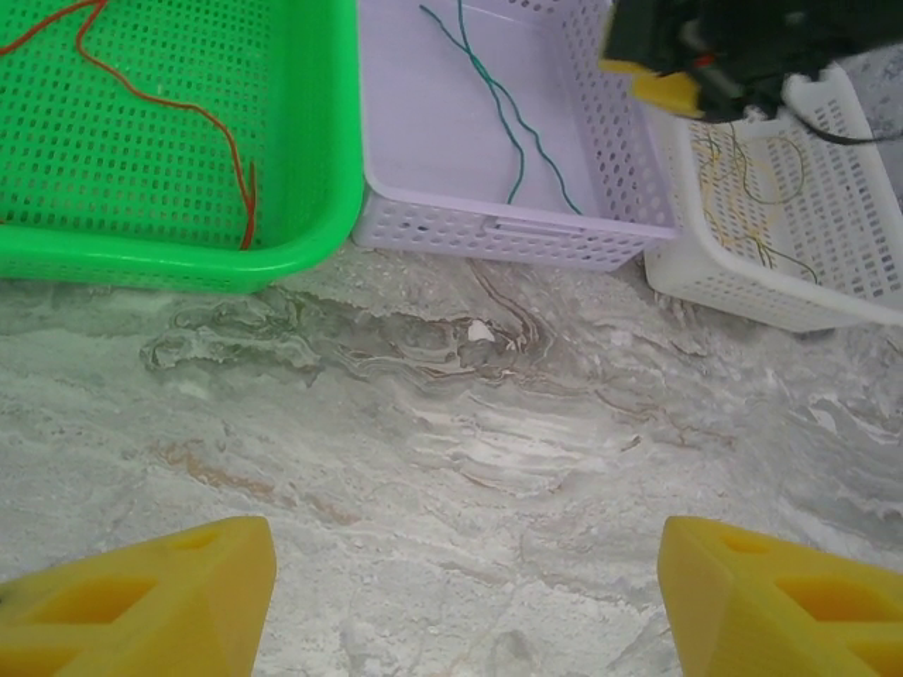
remaining stroke from the jaw tips to the white basket at pixel column 790, row 289 (cm) = 32.6
the white basket at pixel column 790, row 289 sideways correction (cm; use signs: + is right) = 24.7
left or right from the fingertips to the green basket at pixel column 170, row 257 = left
